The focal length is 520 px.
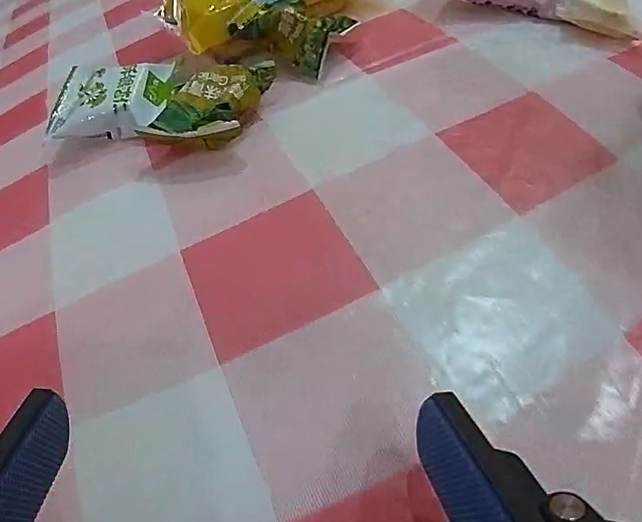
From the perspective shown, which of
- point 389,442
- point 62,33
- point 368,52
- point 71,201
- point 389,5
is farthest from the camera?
point 62,33

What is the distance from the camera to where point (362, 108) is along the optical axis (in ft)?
0.734

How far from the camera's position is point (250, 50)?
10.01 inches

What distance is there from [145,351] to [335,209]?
8.3 centimetres

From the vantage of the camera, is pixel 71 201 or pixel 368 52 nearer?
pixel 71 201

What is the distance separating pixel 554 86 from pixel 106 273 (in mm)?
208

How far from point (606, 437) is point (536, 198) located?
8.7cm

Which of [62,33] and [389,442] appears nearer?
[389,442]

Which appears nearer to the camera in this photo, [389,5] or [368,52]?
[368,52]

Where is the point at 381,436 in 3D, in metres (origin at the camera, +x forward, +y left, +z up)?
(0.134, -0.017, -0.047)

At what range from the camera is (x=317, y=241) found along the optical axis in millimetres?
181

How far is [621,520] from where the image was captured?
10.5 centimetres

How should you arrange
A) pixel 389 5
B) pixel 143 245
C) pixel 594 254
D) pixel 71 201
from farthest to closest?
pixel 389 5, pixel 71 201, pixel 143 245, pixel 594 254

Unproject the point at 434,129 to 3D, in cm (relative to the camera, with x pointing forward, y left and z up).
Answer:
(20.7, -4.7, 5.3)

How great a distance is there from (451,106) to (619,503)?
16.6cm

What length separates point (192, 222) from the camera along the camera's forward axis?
199 mm

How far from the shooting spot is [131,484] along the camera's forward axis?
0.445ft

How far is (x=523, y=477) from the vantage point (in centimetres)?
8.5

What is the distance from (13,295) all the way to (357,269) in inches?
5.67

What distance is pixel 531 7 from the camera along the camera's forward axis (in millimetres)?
241

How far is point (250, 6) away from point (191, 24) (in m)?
0.032

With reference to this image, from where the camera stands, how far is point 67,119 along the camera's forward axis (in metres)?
0.237

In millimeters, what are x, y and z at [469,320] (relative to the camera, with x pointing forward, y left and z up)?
(151, -44, -18)
